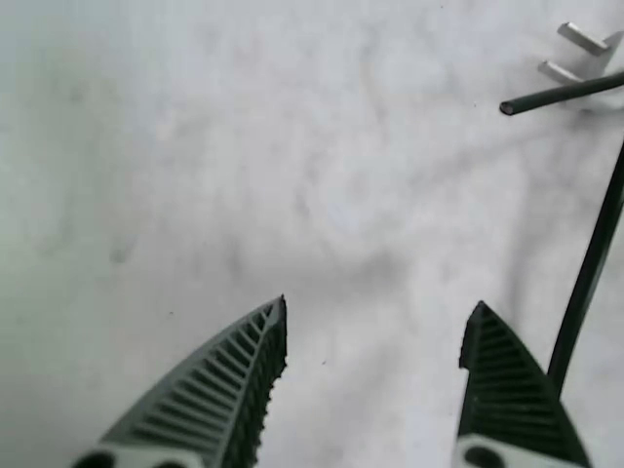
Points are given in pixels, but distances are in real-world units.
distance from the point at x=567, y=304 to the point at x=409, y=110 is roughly 2.9 inches
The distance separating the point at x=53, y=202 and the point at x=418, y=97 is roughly 4.8 inches.
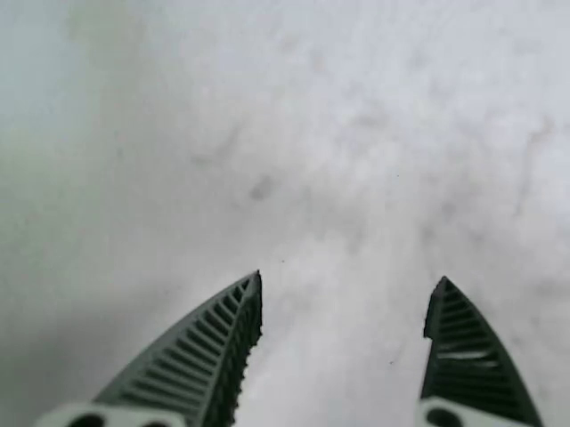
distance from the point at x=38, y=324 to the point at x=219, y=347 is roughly 3.6 inches
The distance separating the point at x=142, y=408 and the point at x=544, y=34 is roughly 6.8 inches.
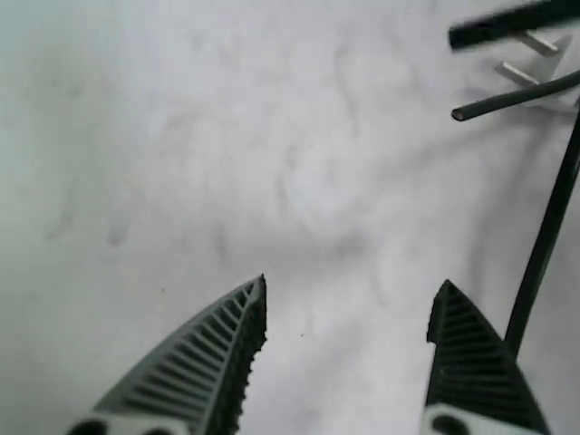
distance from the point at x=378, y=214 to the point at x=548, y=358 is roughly 2.9 inches
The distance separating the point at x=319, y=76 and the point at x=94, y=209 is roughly 3.7 inches.
